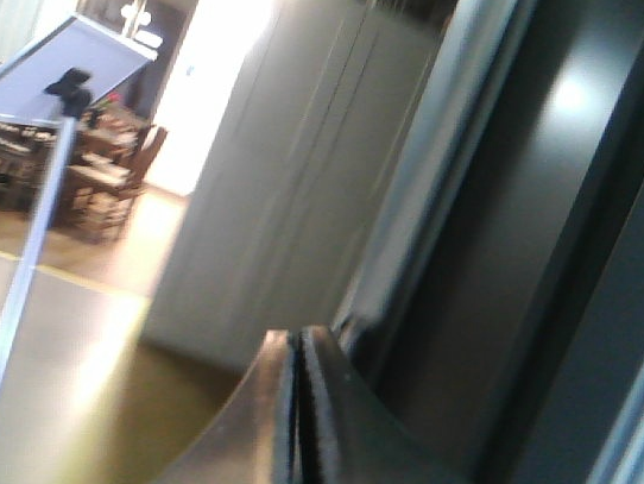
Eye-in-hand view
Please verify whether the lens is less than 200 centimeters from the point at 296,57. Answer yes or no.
No
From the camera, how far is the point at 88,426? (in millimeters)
Close to 2096 millimeters.
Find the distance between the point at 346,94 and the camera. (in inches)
The point at 346,94 sits about 98.7 inches away.
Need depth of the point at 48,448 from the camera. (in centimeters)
I'd estimate 191.0 centimeters.
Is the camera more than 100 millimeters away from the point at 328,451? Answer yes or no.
No
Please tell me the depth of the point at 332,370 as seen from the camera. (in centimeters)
Its depth is about 10.0 centimeters.
